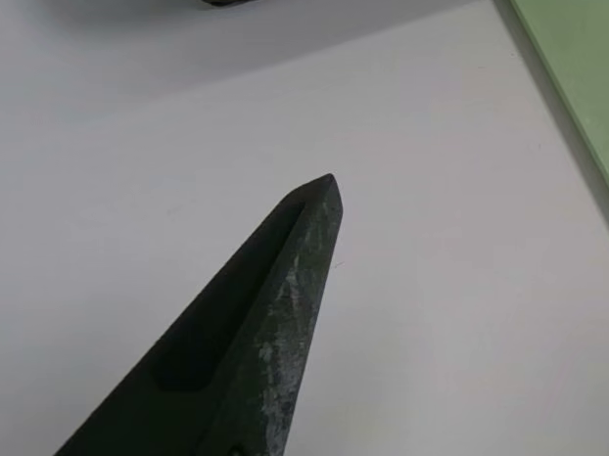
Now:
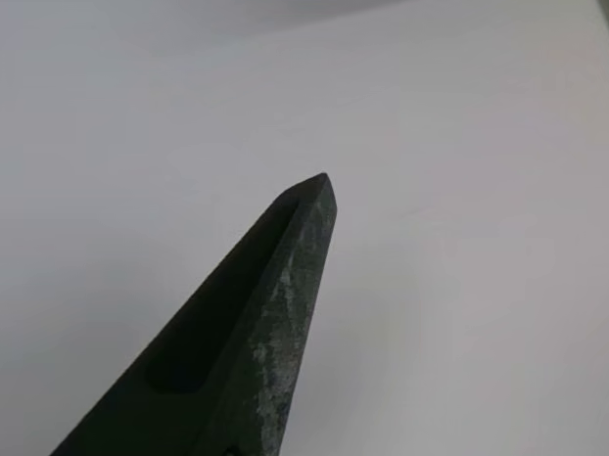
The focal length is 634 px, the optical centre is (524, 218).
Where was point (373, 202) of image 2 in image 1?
hidden
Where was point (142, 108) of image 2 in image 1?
[38, 182]
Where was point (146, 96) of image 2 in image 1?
[42, 169]
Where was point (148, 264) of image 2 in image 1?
[48, 349]
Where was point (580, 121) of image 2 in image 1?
[501, 160]
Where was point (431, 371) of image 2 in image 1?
[362, 434]
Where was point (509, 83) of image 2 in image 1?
[427, 127]
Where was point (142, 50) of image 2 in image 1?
[36, 121]
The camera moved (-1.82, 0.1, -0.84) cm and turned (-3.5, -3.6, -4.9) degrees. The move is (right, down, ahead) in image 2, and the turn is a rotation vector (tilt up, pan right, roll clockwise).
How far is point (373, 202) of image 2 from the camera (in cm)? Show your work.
Same point in image 1: hidden, so can't triangulate
Depth by eye: about 33.3 cm
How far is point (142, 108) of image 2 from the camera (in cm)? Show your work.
Same point in image 1: (38, 182)
Lens distortion: too large to triangulate
Depth by eye: about 34.5 cm
